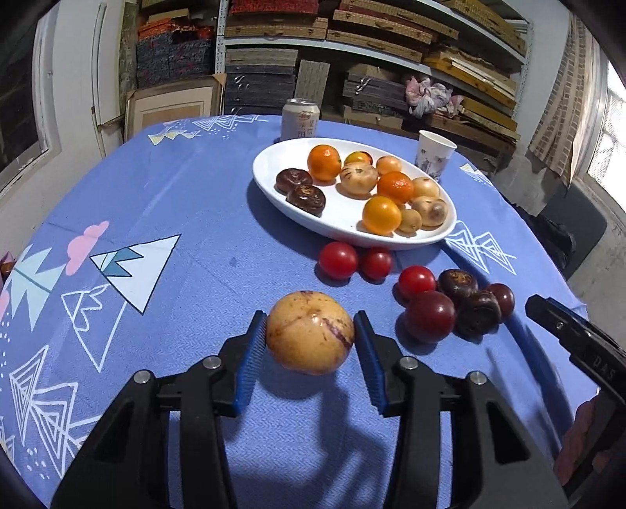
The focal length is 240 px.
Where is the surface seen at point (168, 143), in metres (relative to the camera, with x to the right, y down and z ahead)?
(-0.282, -0.228, 0.383)

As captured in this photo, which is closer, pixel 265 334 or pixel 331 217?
pixel 265 334

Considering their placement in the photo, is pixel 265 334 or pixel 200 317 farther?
pixel 200 317

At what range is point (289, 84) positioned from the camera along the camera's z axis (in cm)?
106.3

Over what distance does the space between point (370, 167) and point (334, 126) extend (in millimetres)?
315

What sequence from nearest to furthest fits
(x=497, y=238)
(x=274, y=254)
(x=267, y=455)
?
(x=267, y=455) < (x=274, y=254) < (x=497, y=238)

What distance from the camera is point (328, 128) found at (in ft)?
1.641

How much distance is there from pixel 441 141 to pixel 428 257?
273 mm

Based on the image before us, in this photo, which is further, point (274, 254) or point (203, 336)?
point (274, 254)

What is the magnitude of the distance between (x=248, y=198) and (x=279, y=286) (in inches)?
5.17

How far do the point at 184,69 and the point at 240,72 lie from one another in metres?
0.374

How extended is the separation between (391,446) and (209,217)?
0.258 meters

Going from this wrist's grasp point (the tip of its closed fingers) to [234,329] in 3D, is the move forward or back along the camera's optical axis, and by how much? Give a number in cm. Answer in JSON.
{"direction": "forward", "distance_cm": 2.8}

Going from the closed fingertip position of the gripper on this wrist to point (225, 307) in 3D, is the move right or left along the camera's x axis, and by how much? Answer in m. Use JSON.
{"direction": "left", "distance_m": 0.062}

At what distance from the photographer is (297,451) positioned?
106 millimetres

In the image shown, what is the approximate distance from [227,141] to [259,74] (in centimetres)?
99.0

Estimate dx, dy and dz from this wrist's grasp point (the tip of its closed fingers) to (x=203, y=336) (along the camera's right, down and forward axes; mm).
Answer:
(-73, 20, 20)

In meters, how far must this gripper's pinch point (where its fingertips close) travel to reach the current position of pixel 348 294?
0.069

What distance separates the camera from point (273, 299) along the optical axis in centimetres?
18.0

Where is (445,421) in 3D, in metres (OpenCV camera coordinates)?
(0.096, 0.115, 0.119)

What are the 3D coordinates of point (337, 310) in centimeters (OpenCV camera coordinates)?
(1.3, 2.4, 10.9)

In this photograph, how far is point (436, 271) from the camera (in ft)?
0.739

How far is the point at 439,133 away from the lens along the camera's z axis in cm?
112.8

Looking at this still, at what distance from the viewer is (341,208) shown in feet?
0.869

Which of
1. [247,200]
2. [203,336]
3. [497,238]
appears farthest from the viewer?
[497,238]

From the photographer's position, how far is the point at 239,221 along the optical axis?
0.783 feet

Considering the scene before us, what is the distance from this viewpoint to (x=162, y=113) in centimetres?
98.3
